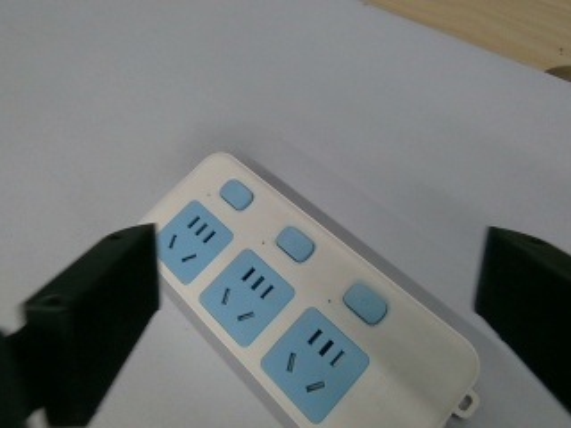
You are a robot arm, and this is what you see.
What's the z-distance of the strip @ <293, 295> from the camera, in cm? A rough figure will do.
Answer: 17 cm.
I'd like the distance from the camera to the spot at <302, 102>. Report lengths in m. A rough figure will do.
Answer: 0.25 m.
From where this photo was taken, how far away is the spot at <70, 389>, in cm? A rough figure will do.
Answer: 6 cm.
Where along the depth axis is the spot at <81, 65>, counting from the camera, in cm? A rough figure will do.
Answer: 32 cm.
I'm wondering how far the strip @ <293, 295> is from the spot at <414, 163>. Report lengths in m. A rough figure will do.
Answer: 0.11 m.
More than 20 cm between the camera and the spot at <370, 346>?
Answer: No.
